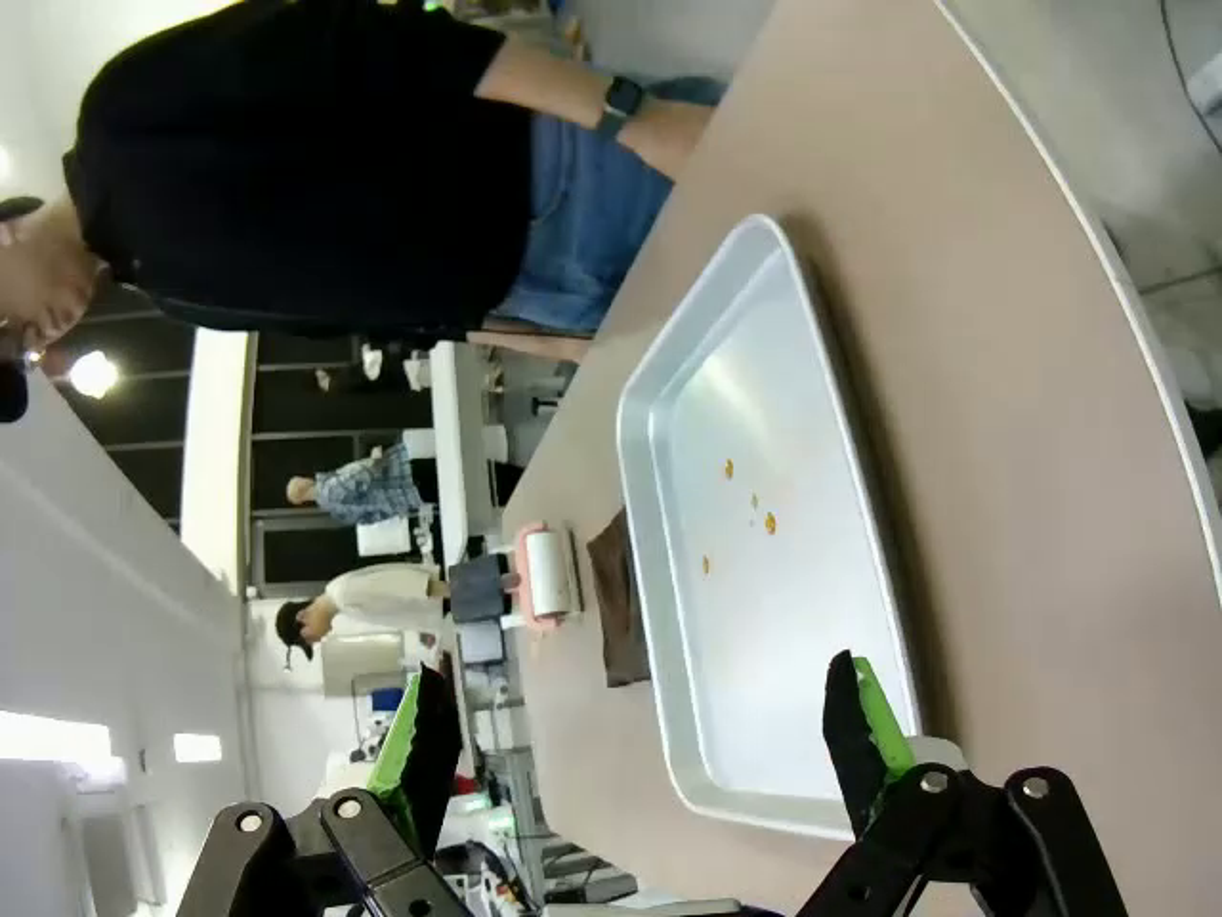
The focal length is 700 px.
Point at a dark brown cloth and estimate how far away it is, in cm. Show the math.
Location: (625, 658)
Endpoints: (607, 526), (629, 683)
Size in pixels = sqrt((629 - 607)^2 + (683 - 526)^2) = 159 px
Actual size: about 16.2 cm
Distance = focal length * actual size / size in pixels = 700 * 16.2 / 159 = 71.3 cm
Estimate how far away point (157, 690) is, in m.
3.043
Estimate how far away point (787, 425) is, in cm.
41.1
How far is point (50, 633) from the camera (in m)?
2.043
